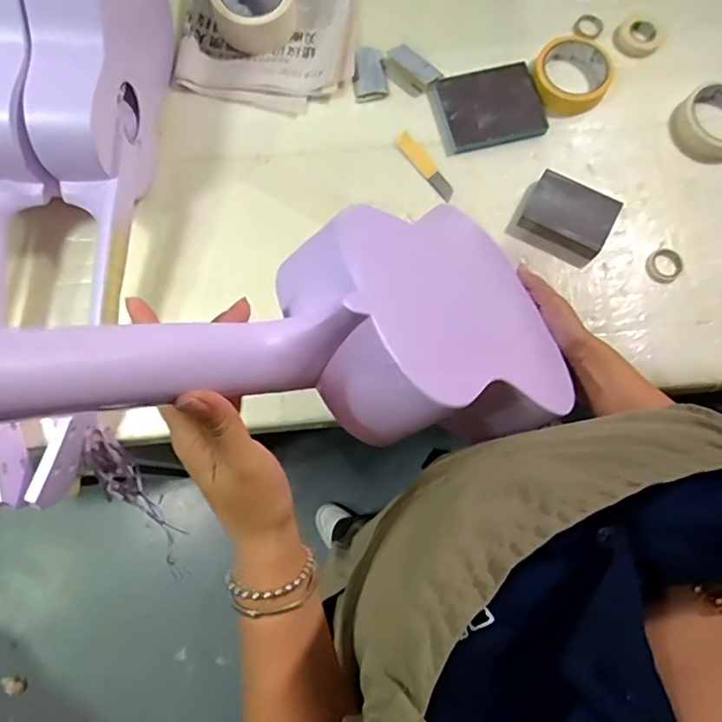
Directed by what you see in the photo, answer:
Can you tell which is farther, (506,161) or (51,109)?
(506,161)

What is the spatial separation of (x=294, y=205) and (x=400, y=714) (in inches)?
21.62

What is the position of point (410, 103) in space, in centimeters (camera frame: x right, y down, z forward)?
(6.1, -31.3, 66.2)

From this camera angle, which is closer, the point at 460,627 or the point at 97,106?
the point at 460,627

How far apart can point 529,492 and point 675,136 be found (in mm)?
566

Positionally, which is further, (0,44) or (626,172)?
(626,172)

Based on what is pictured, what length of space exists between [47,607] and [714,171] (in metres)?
1.46

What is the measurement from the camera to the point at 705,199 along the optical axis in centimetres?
62.7

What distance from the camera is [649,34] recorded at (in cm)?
64.2

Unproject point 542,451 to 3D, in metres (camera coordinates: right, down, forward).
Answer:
(0.102, 0.051, 0.306)

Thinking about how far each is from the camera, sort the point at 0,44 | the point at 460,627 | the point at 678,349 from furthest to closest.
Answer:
the point at 678,349, the point at 0,44, the point at 460,627

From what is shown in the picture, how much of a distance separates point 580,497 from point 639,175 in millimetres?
524

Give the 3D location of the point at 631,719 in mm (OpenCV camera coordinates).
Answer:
(79, 105, 160)

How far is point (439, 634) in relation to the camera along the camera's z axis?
0.22m

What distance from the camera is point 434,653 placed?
0.718ft

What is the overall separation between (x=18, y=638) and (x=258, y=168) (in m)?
1.17

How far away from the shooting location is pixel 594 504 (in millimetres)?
246

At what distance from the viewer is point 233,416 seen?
278 mm

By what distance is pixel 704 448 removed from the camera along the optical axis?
269mm

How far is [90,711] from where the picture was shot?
1.17 m

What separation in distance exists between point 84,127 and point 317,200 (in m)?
0.25

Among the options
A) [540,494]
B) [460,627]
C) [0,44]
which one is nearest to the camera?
[460,627]

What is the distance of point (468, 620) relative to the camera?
22.2 centimetres
